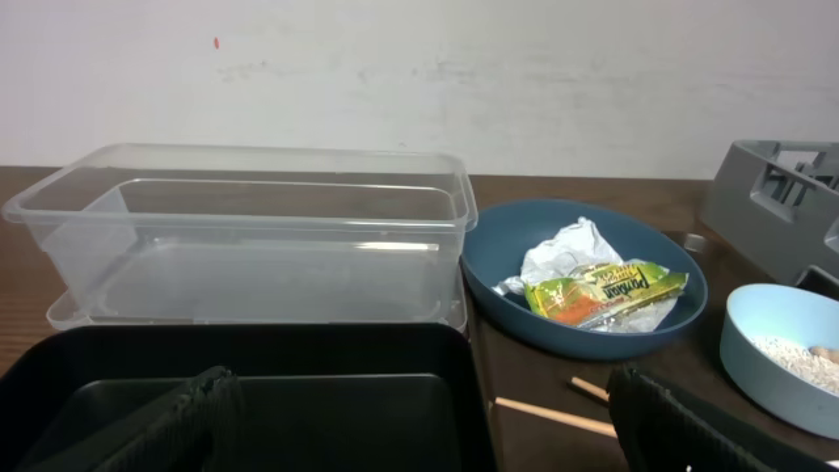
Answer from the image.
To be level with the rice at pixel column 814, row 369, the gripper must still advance 6.7in.
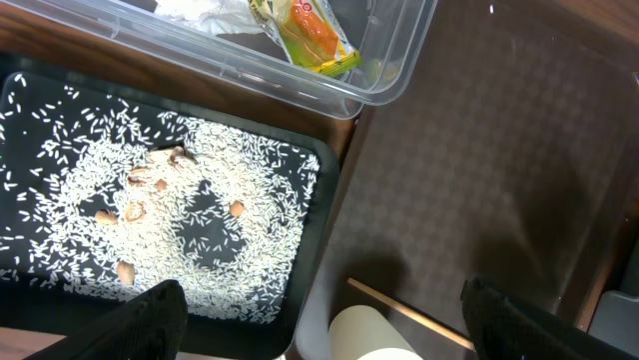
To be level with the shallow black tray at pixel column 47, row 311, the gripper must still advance 4.4in.
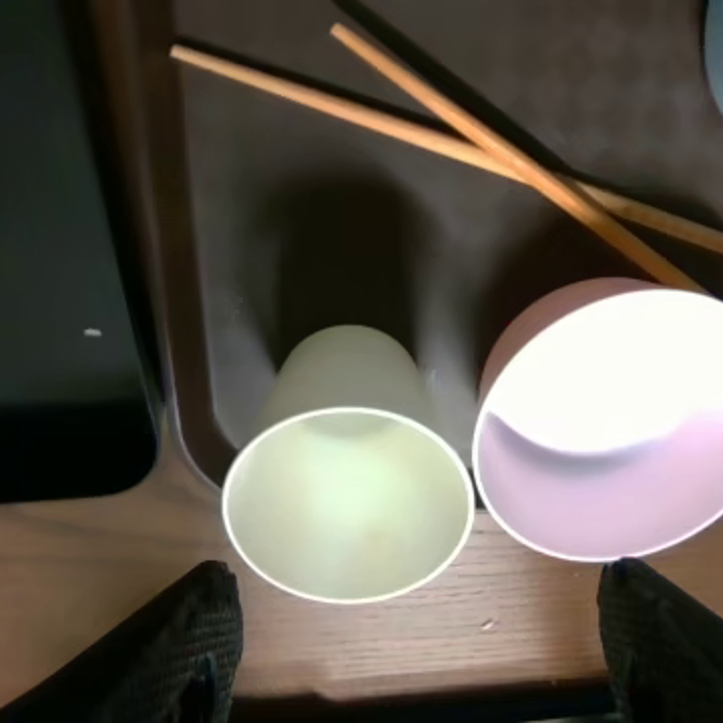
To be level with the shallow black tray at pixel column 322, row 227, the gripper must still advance 6.8in.
